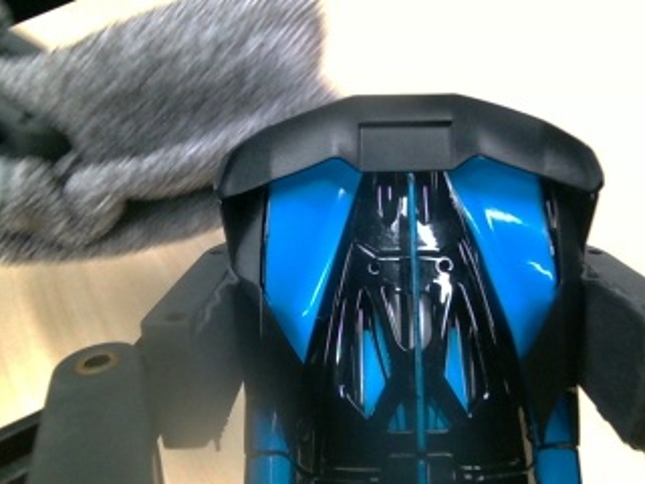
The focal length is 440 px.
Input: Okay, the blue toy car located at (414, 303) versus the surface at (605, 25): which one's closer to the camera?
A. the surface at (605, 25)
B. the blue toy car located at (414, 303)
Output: B
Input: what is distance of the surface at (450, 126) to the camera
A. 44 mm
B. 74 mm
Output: B
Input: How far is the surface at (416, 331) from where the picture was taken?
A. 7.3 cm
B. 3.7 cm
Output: A
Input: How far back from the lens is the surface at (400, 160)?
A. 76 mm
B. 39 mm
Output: A
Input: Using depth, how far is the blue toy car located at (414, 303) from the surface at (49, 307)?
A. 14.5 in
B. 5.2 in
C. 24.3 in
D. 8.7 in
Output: D
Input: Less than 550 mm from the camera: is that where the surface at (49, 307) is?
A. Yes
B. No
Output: A
